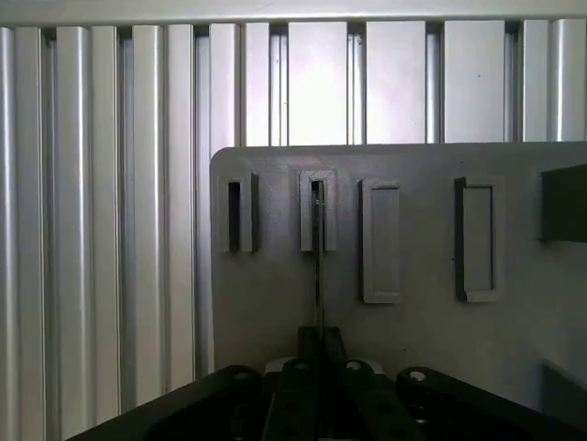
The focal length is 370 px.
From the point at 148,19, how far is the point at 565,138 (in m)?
0.221

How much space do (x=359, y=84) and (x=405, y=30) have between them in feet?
0.115

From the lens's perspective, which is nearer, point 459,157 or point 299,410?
point 299,410

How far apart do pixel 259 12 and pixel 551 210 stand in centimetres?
17.2

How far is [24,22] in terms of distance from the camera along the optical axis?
0.623 ft

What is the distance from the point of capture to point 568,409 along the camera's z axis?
159 millimetres

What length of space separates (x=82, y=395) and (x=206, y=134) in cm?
15.1

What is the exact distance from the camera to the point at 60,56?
19.0 centimetres

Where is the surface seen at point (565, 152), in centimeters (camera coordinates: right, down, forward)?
(13.2, -3.3, 17.9)

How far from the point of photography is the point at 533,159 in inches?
7.00

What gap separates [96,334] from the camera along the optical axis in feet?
0.624

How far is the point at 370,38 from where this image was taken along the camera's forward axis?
0.187m

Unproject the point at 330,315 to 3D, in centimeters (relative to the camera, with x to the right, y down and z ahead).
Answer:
(1.8, 4.6, 18.0)

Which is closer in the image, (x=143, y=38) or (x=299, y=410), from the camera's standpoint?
(x=299, y=410)

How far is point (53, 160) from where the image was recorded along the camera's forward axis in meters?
0.192

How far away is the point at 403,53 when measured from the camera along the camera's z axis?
18.6cm
